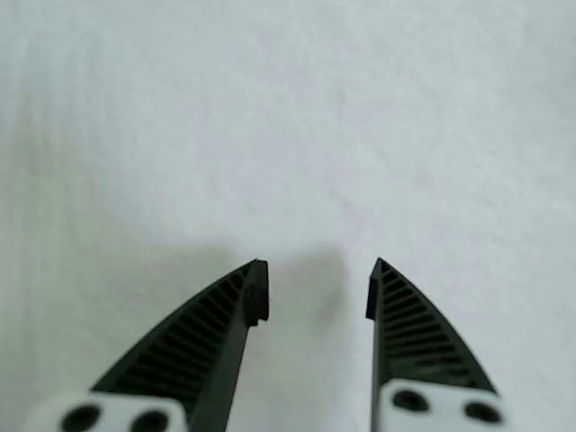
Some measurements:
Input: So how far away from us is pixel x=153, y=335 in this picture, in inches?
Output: 3.7 inches
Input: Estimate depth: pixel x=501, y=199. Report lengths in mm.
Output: 135 millimetres
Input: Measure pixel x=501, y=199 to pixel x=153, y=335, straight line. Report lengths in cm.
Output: 11.4 centimetres
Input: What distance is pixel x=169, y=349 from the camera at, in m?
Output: 0.090 metres
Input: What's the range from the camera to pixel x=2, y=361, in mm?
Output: 144 millimetres
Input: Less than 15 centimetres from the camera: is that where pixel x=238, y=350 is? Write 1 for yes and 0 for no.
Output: 1
